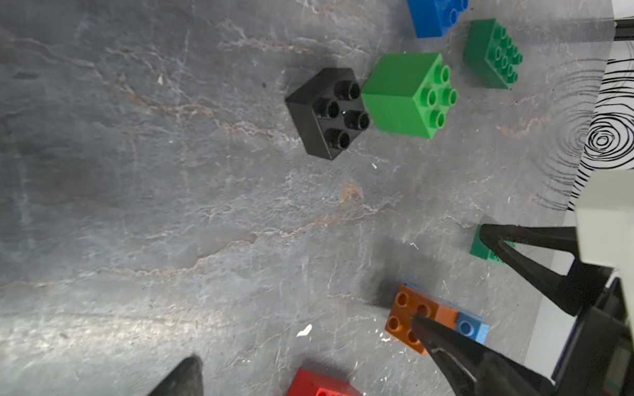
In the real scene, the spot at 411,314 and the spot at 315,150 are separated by 14.0 cm, point to point.
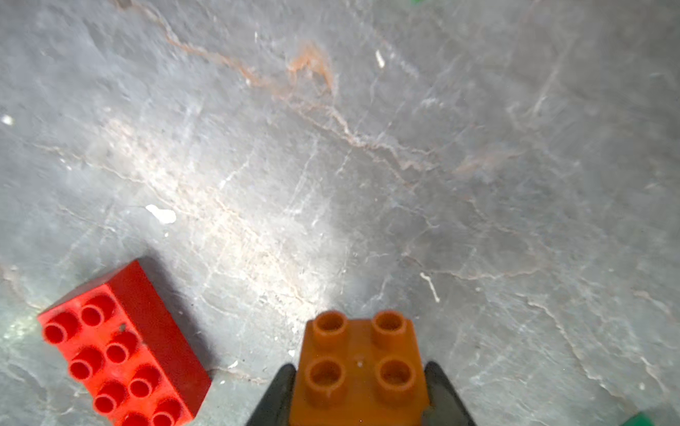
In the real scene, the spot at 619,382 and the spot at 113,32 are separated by 25.9 cm, point to point.
